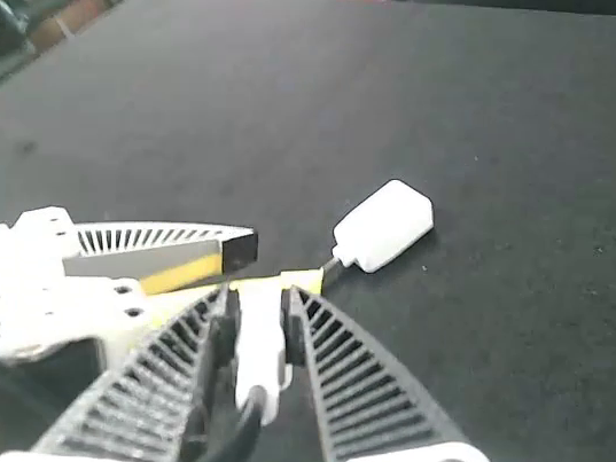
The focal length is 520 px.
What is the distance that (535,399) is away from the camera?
21.2cm

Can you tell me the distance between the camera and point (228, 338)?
0.113 meters

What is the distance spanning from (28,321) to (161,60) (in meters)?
0.427

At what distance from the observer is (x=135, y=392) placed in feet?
0.291

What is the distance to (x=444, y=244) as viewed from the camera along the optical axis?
10.70 inches

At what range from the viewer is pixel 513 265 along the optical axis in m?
0.254

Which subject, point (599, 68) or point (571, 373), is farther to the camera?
point (599, 68)

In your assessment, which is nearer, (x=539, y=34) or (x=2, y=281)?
(x=2, y=281)

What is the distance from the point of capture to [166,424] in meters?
0.084

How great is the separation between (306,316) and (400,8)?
0.397 metres

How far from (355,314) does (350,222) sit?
50 mm

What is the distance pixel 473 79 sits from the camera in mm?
355

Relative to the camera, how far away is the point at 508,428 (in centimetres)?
20.7

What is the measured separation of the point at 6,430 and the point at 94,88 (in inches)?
17.32

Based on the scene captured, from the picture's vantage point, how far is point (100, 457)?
3.08 inches

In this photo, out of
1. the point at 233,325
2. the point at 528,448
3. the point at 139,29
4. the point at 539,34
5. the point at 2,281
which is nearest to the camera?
the point at 233,325

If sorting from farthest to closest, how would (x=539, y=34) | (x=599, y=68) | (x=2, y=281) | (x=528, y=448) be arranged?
(x=539, y=34) → (x=599, y=68) → (x=528, y=448) → (x=2, y=281)

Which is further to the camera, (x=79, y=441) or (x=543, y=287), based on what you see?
(x=543, y=287)

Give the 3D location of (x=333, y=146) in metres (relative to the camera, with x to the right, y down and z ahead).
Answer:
(0.017, -0.057, 0.348)

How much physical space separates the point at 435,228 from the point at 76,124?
34.5 centimetres

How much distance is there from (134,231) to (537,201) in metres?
0.205

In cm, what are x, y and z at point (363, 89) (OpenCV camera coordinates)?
(4.0, -10.3, 38.1)

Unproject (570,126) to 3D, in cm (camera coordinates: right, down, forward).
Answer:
(15.0, -6.0, 30.4)
